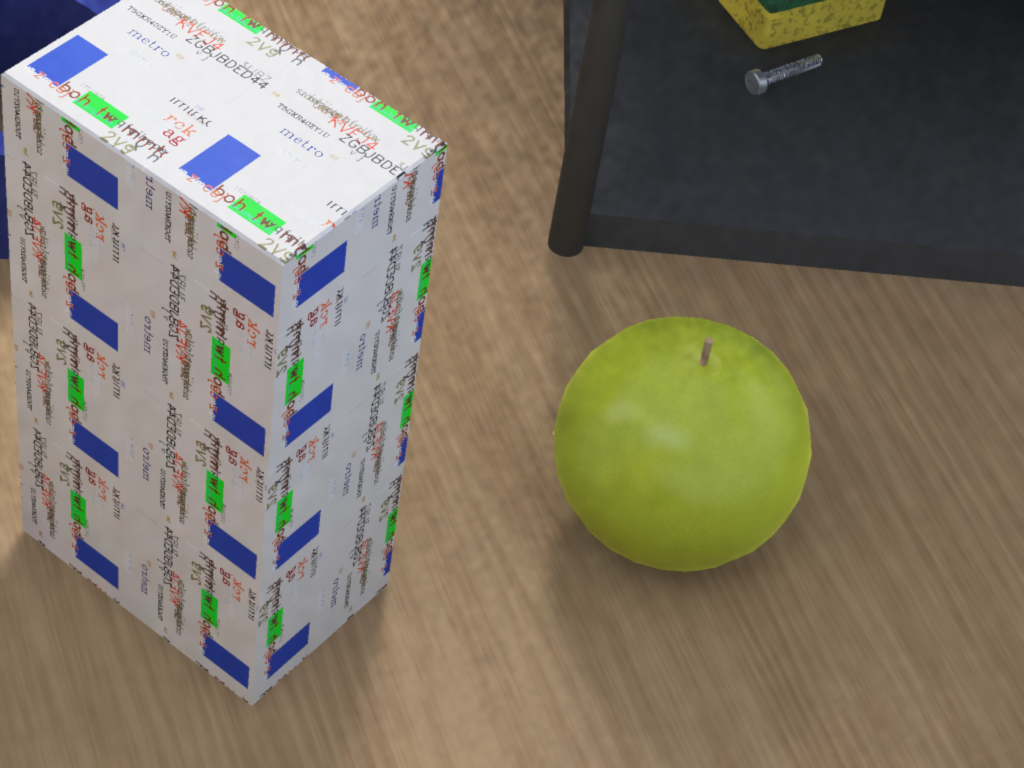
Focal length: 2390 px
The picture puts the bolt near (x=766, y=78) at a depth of 89.4 cm.
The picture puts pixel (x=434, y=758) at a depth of 70.1 cm.
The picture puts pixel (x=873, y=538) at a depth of 77.8 cm.
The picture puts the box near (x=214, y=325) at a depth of 60.3 cm.
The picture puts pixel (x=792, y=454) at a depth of 72.3 cm.
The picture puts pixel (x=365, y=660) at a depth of 72.2 cm.
